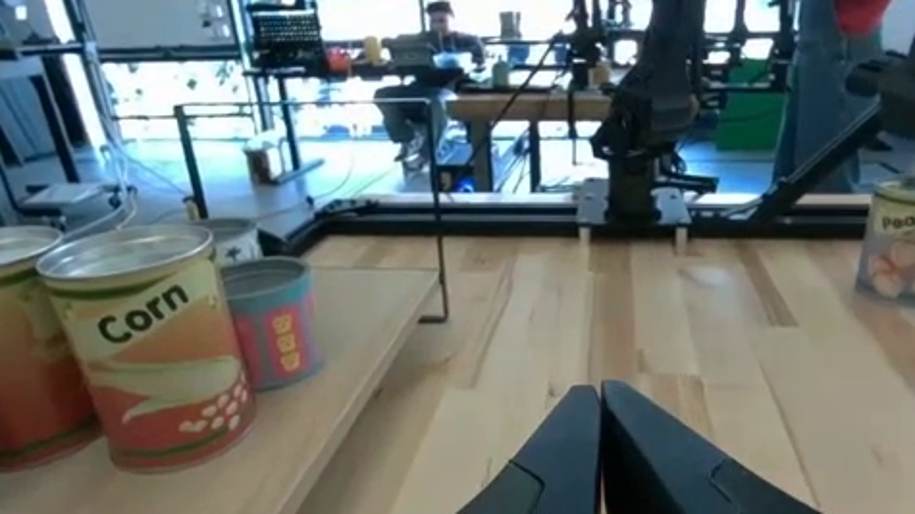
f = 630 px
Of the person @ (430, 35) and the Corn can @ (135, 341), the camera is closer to the Corn can.
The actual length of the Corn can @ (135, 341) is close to 0.11 meters.
